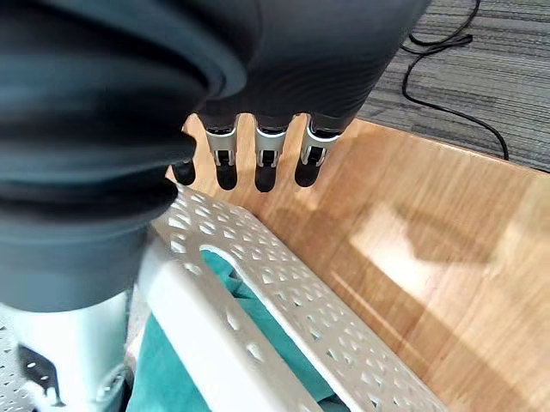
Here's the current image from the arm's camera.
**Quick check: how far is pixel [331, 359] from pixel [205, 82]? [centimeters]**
11.8 cm.

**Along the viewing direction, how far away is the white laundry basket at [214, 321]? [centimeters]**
7.7 cm.

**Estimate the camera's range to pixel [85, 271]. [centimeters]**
6.3 cm.

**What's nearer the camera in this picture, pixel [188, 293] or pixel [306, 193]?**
Pixel [188, 293].

